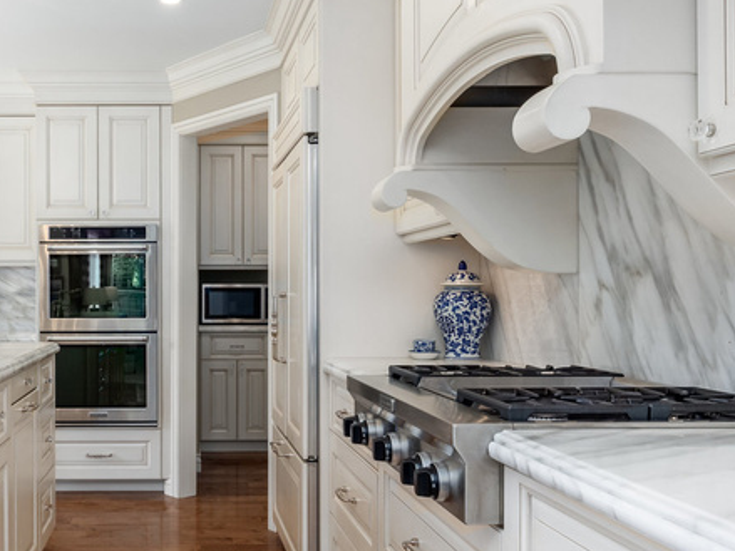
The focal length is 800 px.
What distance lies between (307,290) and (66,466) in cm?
251

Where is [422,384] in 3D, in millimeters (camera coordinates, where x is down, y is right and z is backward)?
(271, 119, -2064)

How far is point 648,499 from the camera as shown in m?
1.01

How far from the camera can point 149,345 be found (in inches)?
184

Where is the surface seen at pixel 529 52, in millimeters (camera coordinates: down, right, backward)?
(-419, 286, -1614)

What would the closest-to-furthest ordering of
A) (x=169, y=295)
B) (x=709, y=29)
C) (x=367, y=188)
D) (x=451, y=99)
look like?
(x=709, y=29), (x=451, y=99), (x=367, y=188), (x=169, y=295)

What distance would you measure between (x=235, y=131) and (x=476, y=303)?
3.08 m

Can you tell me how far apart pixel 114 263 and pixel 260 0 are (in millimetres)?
1851

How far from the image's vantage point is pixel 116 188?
15.5ft

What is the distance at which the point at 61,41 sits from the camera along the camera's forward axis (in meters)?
4.09

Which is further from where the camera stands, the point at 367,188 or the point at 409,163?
the point at 367,188

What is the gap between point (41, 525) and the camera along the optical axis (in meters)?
3.11

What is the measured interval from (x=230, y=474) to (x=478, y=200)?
346 centimetres

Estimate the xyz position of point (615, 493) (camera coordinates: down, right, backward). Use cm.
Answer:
(27, 29, -107)

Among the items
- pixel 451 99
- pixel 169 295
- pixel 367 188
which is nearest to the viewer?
pixel 451 99

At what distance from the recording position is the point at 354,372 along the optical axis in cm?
257

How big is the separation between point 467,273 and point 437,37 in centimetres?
102

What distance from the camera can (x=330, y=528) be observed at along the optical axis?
2916mm

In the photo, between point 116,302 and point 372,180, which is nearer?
point 372,180

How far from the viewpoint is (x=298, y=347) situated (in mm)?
3131

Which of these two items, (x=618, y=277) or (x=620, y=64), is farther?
(x=618, y=277)

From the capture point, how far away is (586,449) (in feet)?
4.25

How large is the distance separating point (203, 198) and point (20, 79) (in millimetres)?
1536
